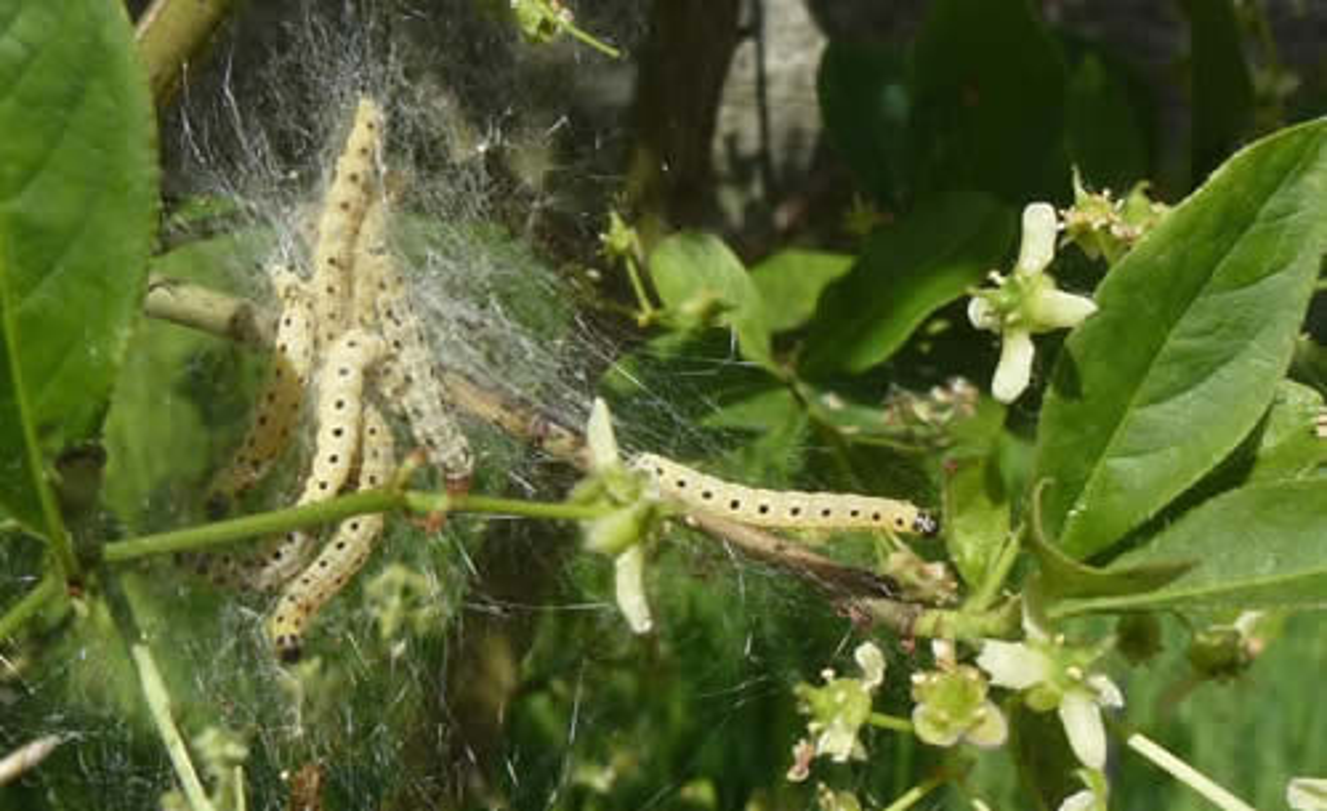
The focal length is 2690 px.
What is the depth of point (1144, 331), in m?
0.149
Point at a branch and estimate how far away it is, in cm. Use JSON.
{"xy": [562, 450], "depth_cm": 16.2}
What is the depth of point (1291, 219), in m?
0.146
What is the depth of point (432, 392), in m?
0.169
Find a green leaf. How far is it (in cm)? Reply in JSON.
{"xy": [905, 280], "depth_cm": 18.8}
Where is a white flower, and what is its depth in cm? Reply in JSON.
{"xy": [618, 522], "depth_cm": 13.2}
